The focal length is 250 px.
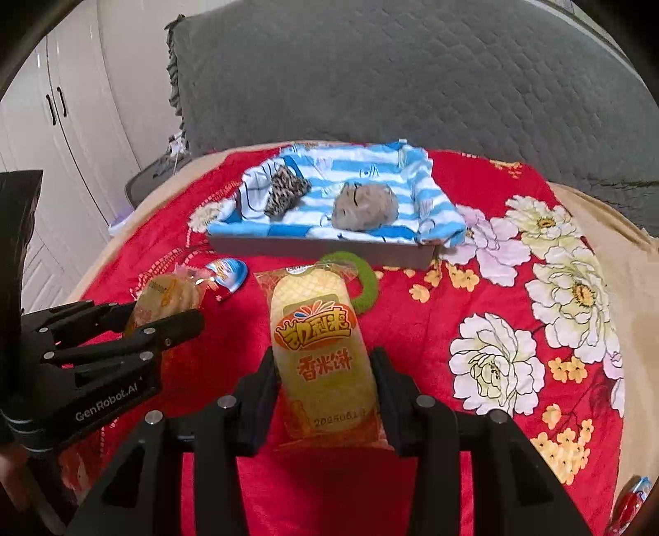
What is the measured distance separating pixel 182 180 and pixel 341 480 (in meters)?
0.729

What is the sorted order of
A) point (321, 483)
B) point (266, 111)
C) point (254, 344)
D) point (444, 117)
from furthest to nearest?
point (266, 111) → point (444, 117) → point (254, 344) → point (321, 483)

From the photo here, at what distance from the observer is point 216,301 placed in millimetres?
286

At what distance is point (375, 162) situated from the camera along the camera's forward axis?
1.336ft

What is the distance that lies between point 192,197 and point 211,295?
0.307 meters

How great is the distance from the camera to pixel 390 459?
15.5 centimetres

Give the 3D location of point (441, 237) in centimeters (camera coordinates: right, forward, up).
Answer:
(11.3, 23.1, 5.1)

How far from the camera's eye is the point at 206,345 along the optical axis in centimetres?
24.8

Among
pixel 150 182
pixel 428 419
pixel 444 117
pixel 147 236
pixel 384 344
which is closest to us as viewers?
pixel 428 419

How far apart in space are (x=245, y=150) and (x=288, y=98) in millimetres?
200

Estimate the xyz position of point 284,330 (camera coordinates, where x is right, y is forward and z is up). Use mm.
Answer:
(-19, 110, -19)

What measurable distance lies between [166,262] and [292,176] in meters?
0.243

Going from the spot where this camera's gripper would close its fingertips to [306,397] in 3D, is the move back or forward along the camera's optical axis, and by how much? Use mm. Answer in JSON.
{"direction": "back", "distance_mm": 33}

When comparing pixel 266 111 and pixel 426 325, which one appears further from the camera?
pixel 266 111

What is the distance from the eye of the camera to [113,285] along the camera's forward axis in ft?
1.076

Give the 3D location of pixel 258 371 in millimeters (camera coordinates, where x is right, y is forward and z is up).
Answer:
(-29, 98, -34)

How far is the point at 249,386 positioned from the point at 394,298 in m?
0.193

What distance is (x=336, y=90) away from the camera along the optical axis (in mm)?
513

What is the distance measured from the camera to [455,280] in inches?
9.60

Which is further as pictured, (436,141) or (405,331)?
(436,141)

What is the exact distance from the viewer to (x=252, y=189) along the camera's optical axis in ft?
1.286

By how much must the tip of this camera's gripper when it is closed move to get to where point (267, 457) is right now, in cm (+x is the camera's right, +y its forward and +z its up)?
(-5.0, 3.7, -9.9)

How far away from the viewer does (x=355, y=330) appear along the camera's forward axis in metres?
0.107

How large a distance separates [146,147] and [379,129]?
1.427 meters

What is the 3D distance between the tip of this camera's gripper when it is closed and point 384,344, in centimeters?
10.4

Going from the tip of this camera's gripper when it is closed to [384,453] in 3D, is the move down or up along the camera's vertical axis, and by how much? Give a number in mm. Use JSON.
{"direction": "down", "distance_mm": 89}
